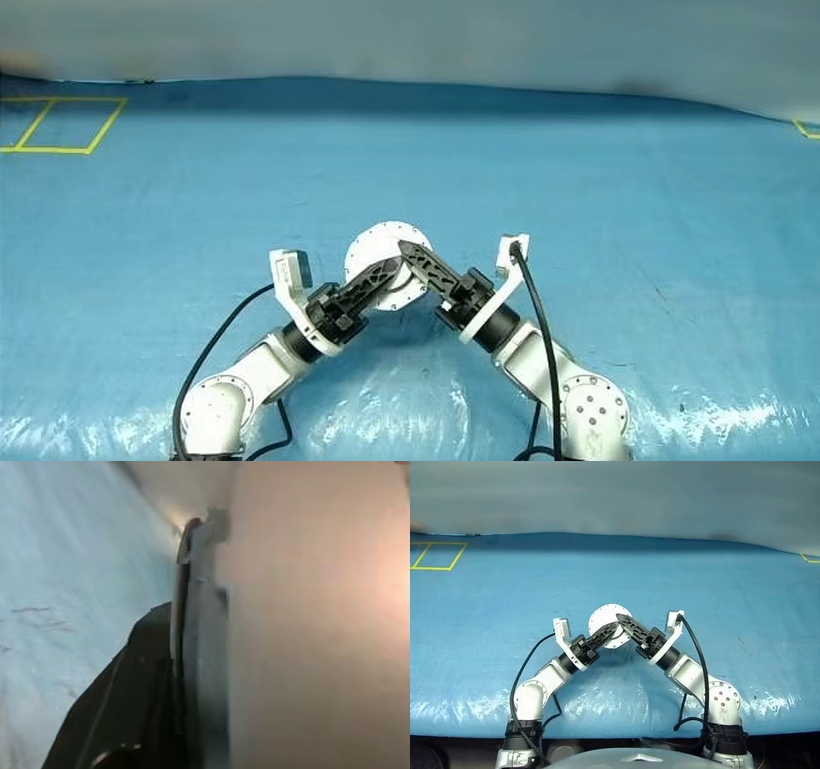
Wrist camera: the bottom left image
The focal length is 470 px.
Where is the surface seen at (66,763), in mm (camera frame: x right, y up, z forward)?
(-18, -19, 65)

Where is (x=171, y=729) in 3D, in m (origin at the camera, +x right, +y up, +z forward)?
(-0.005, -0.017, 0.071)

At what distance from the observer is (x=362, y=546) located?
0.06 metres

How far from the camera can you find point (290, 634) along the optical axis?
60mm

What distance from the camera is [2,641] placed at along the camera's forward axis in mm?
224

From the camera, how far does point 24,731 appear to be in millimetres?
206

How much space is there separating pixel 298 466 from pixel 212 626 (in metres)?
0.03

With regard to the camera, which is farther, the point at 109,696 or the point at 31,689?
the point at 31,689

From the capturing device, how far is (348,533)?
63mm

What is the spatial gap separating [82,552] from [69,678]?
13.9 cm

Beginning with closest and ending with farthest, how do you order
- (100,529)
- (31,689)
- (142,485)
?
(31,689), (100,529), (142,485)

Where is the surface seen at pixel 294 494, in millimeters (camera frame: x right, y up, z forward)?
(13, 17, 66)

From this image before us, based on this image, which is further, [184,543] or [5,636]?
[5,636]

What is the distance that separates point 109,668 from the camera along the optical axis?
7.6 cm

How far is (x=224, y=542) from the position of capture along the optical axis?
0.214 feet

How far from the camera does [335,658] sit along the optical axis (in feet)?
0.19

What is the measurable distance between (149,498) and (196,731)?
0.78 m

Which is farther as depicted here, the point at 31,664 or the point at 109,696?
the point at 31,664

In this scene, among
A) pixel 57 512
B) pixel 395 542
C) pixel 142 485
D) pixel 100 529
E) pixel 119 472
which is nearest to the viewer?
pixel 395 542

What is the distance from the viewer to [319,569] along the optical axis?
6.2cm

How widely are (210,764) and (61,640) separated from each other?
0.22 metres

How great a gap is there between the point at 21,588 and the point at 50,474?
166 millimetres
